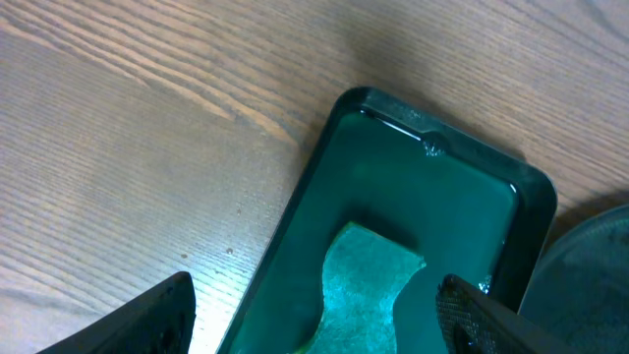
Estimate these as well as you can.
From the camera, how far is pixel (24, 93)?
About 25.9 centimeters from the camera.
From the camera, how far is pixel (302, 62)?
About 28.1 centimeters from the camera.
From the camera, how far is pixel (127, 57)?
About 26.9 centimeters from the camera.
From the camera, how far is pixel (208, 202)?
About 26.2 centimeters from the camera.
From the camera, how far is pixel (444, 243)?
About 27.0 centimeters from the camera.
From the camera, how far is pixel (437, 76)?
About 28.9 centimeters from the camera.
